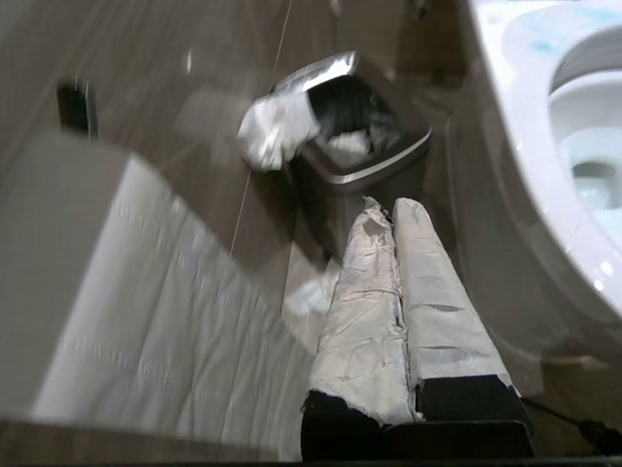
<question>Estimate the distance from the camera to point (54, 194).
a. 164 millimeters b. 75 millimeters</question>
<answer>a</answer>
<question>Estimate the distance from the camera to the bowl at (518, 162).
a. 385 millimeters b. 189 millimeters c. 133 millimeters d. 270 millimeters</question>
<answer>a</answer>
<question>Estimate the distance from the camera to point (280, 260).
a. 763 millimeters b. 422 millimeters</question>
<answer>a</answer>
